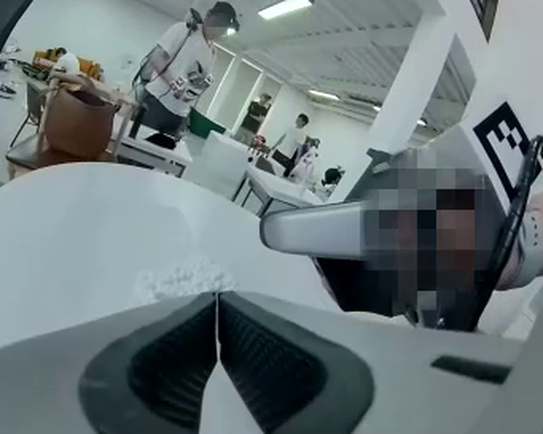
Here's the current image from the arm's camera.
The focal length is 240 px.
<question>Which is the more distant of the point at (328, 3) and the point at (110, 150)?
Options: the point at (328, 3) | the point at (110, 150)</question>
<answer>the point at (328, 3)</answer>
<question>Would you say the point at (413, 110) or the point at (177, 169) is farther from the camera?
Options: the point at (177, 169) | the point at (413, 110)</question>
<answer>the point at (413, 110)</answer>
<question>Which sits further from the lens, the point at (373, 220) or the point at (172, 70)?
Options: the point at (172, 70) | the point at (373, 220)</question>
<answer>the point at (172, 70)</answer>
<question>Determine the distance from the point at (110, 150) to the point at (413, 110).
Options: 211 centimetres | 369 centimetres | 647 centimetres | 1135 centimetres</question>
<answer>211 centimetres</answer>
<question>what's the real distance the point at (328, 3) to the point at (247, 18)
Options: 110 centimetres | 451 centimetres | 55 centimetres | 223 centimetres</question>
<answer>223 centimetres</answer>
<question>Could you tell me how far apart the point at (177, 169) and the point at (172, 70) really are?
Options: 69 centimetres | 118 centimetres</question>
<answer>69 centimetres</answer>
